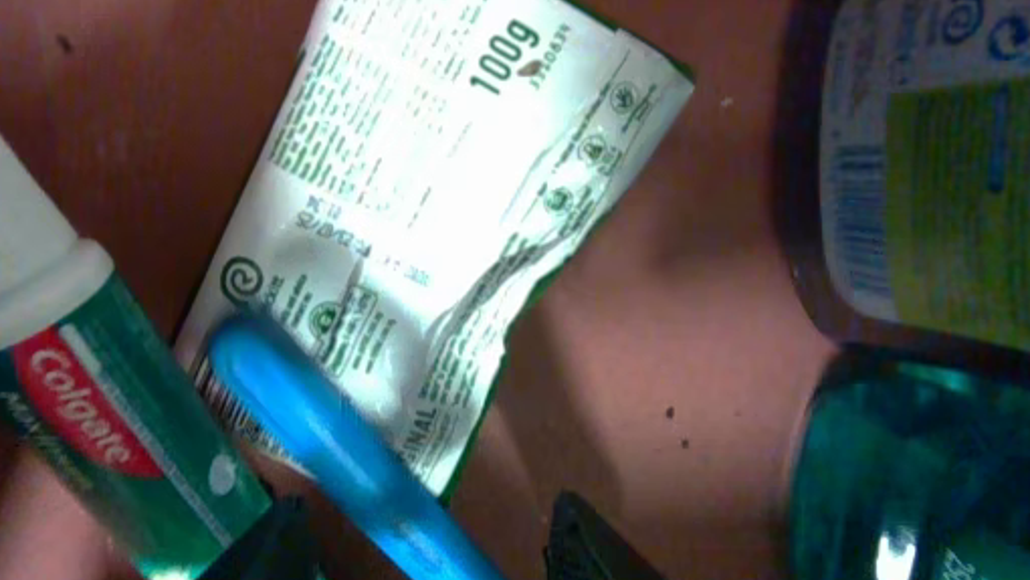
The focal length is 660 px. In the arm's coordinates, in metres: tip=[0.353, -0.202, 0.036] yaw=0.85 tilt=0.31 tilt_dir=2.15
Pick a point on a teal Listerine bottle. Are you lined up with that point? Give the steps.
Teal Listerine bottle: at (934, 506)
Where the gripper would land: (423, 492)
Gap right in the picture ≈ 0.092 m
Gap up in the picture ≈ -0.006 m
Picture right, in the arm's axes = (cos(yaw), sin(yaw)) = (cos(0.85), sin(0.85)) = (0.660, 0.751)
Picture up, in the arm's axes = (-sin(yaw), cos(yaw)) = (-0.751, 0.660)
Move = gap right × picture right + gap up × picture up = 0.092 × (0.660, 0.751) + (-0.006) × (-0.751, 0.660) = (0.065, 0.065) m
Goal = tip + move = (0.353, -0.202) + (0.065, 0.065) = (0.418, -0.137) m
Distance to move = √(0.065² + 0.065²) = 0.092 m
Lined up (within 0.02 m)? 0.092 ≥ 0.02, so no
